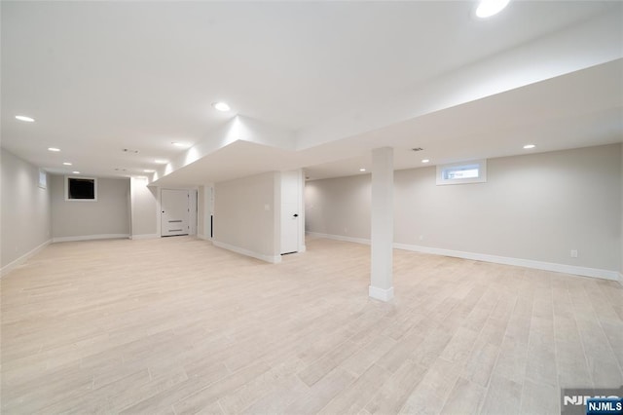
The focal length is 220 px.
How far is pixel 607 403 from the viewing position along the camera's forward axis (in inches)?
59.4

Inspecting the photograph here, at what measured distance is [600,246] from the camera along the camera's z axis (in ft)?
13.0

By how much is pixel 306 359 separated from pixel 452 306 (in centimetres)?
214

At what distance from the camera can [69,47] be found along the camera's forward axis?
156 centimetres

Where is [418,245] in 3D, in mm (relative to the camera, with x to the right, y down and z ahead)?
(3048, 1099, 6328)

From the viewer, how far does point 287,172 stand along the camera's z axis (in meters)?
6.02

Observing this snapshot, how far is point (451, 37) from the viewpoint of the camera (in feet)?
4.85

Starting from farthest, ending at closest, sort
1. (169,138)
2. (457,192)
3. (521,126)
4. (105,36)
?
(457,192)
(169,138)
(521,126)
(105,36)

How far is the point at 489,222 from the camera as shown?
5.11 meters

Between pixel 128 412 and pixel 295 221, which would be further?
pixel 295 221

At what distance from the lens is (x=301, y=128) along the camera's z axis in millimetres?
3219

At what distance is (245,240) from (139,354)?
4.19m

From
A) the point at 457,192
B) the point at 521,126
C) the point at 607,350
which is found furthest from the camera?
the point at 457,192

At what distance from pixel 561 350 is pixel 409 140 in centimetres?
253

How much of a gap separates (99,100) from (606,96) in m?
4.59

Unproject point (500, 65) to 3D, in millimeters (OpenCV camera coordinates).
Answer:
(1389, -1039, 1623)

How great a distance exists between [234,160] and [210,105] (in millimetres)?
1518

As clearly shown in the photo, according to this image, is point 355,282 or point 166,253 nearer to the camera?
point 355,282

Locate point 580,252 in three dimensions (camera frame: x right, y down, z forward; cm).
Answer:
(503, 85, 414)

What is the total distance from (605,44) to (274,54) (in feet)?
6.70

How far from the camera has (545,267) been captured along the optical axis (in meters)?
4.44

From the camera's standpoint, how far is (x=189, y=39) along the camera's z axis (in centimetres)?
149

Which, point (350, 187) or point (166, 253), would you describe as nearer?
point (166, 253)
